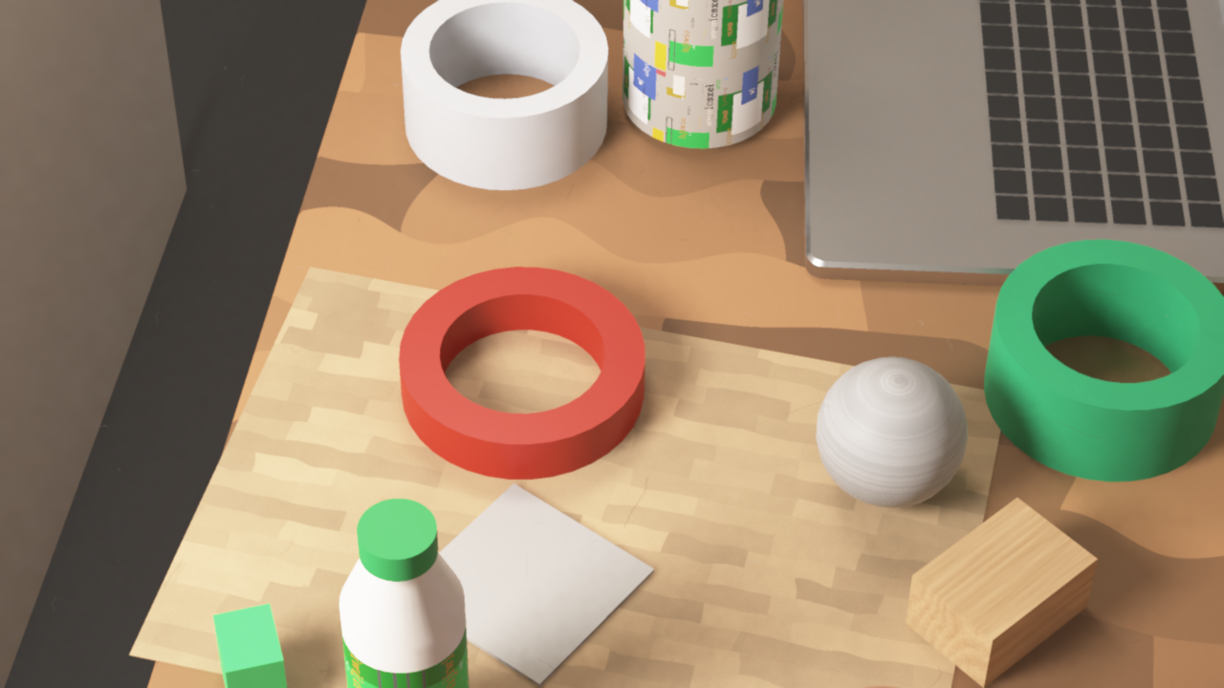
the tile at pixel <537, 582> camera depth: 1.146 meters
range to the block at pixel <250, 648>: 1.078 meters
pixel <404, 481> camera depth: 1.188 meters
dist the block at pixel <250, 648> to the tile at pixel <537, 582>: 0.136 meters
pixel <565, 403> range from camera: 1.222 meters
farther from lens, pixel <810, 670> or pixel <507, 163>: Pixel <507, 163>
distance from camera to pixel <1161, 621>: 1.138 meters
